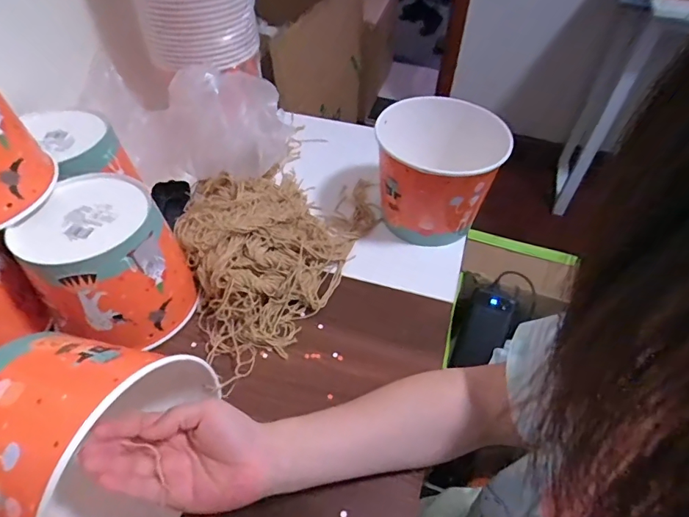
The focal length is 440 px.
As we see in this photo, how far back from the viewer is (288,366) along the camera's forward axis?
475mm

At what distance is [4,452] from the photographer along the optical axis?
27.9 cm

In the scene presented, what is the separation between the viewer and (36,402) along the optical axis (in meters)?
0.293

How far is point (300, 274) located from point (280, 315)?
0.185 feet

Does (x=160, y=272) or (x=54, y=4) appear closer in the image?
(x=160, y=272)

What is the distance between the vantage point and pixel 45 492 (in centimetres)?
25.9

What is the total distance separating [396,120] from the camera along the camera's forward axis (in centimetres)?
61.3

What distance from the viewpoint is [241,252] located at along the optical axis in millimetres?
506

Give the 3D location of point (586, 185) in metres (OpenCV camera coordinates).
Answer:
(1.041, -0.314, 1.900)

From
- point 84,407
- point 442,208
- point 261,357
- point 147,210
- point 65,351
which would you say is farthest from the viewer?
point 442,208

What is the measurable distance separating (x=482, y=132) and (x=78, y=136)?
0.519m

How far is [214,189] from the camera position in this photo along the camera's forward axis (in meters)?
0.602

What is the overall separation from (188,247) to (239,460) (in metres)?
0.272

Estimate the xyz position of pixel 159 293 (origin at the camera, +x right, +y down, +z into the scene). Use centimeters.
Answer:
(-19.3, 3.6, 46.0)

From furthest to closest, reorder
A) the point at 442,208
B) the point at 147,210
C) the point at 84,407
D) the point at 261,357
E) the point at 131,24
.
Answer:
the point at 131,24, the point at 442,208, the point at 261,357, the point at 147,210, the point at 84,407

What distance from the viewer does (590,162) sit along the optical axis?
176.4 centimetres

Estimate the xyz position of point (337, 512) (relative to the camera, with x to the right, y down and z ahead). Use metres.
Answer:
(-0.006, 0.220, 0.382)

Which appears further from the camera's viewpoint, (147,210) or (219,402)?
(147,210)

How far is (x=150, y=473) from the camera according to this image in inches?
12.78

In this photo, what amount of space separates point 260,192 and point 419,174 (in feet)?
0.725

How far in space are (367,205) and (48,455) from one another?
481mm

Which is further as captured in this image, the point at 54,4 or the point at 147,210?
the point at 54,4

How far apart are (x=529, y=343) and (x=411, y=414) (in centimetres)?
11.7
